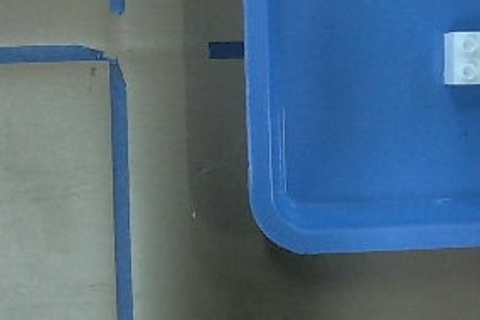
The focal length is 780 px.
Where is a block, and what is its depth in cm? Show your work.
Position in the image: (472, 56)
Edges: (474, 32), (474, 85)
Span in the image = 85 - 32 = 53 px
True span ≈ 3.2 cm
Distance = focal length · true span / span in the image = 780 · 3.2 / 53 = 47.1 cm
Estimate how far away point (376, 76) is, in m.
0.49
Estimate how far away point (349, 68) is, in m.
0.49
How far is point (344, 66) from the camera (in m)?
0.49
